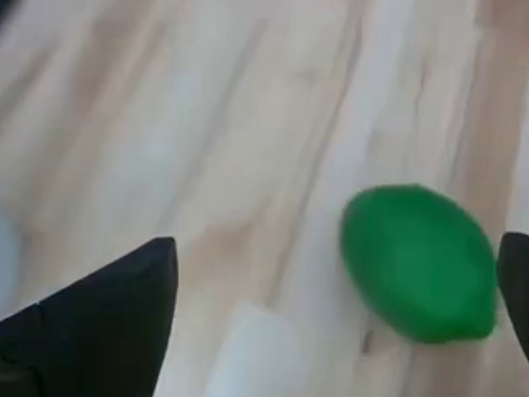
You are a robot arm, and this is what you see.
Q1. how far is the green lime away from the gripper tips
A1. 14.0cm

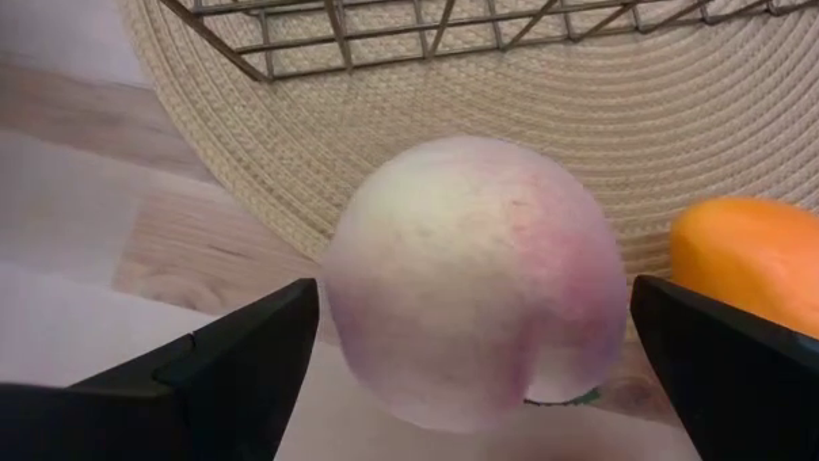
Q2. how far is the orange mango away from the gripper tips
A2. 7.8cm

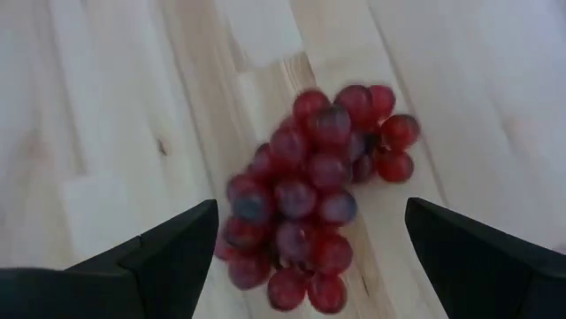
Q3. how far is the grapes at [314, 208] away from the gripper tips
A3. 1.3cm

